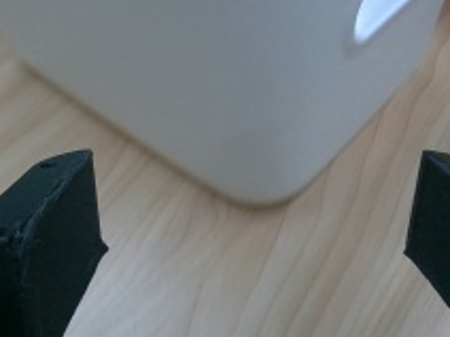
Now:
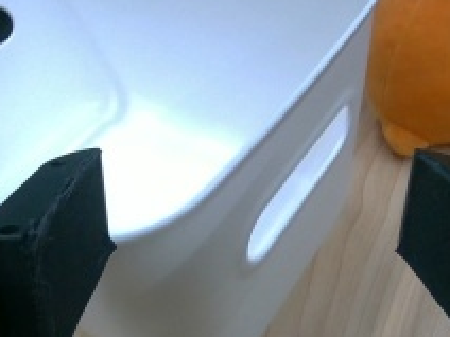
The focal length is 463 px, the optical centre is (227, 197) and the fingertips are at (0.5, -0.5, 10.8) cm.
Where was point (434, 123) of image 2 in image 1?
out of view
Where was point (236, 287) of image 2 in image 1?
[339, 62]
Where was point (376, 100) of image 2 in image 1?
out of view
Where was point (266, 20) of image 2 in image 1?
out of view
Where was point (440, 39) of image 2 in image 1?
out of view
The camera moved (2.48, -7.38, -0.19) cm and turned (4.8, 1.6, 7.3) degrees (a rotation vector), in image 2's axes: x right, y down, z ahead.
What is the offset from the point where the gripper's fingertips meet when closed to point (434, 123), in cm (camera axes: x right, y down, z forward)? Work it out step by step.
In image 1: out of view, so can't triangulate
Depth ~ 28.9 cm
Right of the camera = (x - centre x) * depth / focal length = (434 - 227) * 28.9 / 463 = 12.9 cm
Down from the camera = (y - centre y) * depth / focal length = (123 - 197) * 28.9 / 463 = -4.6 cm
Offset = (right, down, depth) - fingertips = (12.9, -4.6, 28.9) - (0.5, -0.5, 10.8) = (12.4, -4.1, 18.1) cm
If I closed now, would that point be between the fingertips? no
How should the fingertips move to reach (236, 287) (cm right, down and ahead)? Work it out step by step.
In image 1: (339, 62)
Lens distortion: small
Without the rotation = (339, 62) rotated by (-4.8, -1.6, -7.3) degrees = (308, 92)
Shift in y = 92 - 287 = -195 px
Pixels from centre = 92 - 197 = -105 px
Depth = (focal length * move down - pixels from centre * move ahead) / shift = (463 * (-7.38) - (-105) * (-0.19)) / (-195) = (-3416.94 - 19.95) / (-195) = -3436.89 / (-195) = 17.6 cm
Right of the camera = (x - centre x) * depth / focal length = (236 - 227) * 17.6 / 463 = 0.3 cm
Down from the camera = (y - centre y) * depth / focal length = (287 - 197) * 17.6 / 463 = 3.4 cm
Offset = (right, down, depth) - fingertips = (0.3, 3.4, 17.6) - (0.5, -0.5, 10.8) = (-0.2, 3.9, 6.8) cm
If I closed now, would that point be between the fingertips? no
